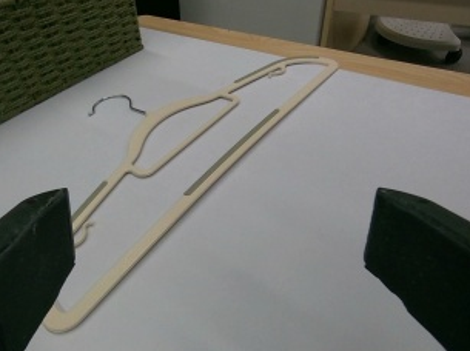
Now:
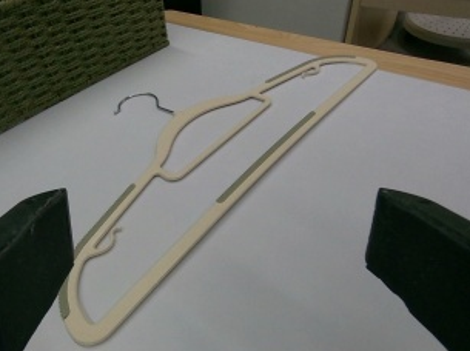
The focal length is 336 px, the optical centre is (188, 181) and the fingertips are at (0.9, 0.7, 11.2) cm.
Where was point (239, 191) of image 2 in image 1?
[206, 184]
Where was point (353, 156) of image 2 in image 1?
[315, 150]
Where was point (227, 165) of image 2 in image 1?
[195, 161]
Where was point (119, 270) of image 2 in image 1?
[90, 261]
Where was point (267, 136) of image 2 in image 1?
[234, 133]
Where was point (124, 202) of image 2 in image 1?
[96, 198]
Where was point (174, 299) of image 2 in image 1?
[142, 287]
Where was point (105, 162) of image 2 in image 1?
[79, 161]
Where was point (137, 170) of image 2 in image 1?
[110, 168]
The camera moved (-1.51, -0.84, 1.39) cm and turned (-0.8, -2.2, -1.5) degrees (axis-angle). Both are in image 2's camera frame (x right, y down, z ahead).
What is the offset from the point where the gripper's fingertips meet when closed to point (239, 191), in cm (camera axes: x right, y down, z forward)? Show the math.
In image 1: (206, 184)
Lens distortion: small
Corrected for the turn = (206, 184) rotated by (0.8, 2.2, 1.5) degrees = (219, 180)
Disparity in x = 219 - 239 = -20 px
Pixels from centre = 219 - 188 = 31 px
Depth = (focal length · move right - pixels from centre · move ahead) / disparity = (336 · (-1.51) - 31 · 1.39) / (-20) = (-507.36 - 43.09) / (-20) = -550.45 / (-20) = 27.5 cm
Right of the camera = (x - centre x) · depth / focal length = (239 - 188) · 27.5 / 336 = 4.2 cm
Down from the camera = (y - centre y) · depth / focal length = (191 - 181) · 27.5 / 336 = 0.8 cm
From the fingertips = (right, down, depth) - fingertips = (4.2, 0.8, 27.5) - (0.9, 0.7, 11.2) = (3.3, 0.1, 16.3) cm
Between the fingers? no
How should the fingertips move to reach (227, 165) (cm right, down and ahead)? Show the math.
In image 1: (195, 161)
Lens distortion: small
Corrected for the turn = (195, 161) rotated by (0.8, 2.2, 1.5) degrees = (209, 157)
Disparity in x = 209 - 227 = -18 px
Pixels from centre = 209 - 188 = 21 px
Depth = (focal length · move right - pixels from centre · move ahead) / disparity = (336 · (-1.51) - 21 · 1.39) / (-18) = (-507.36 - 29.19) / (-18) = -536.55 / (-18) = 29.8 cm
Right of the camera = (x - centre x) · depth / focal length = (227 - 188) · 29.8 / 336 = 3.5 cm
Down from the camera = (y - centre y) · depth / focal length = (165 - 181) · 29.8 / 336 = -1.4 cm
From the fingertips = (right, down, depth) - fingertips = (3.5, -1.4, 29.8) - (0.9, 0.7, 11.2) = (2.6, -2.1, 18.6) cm
Between the fingers? no
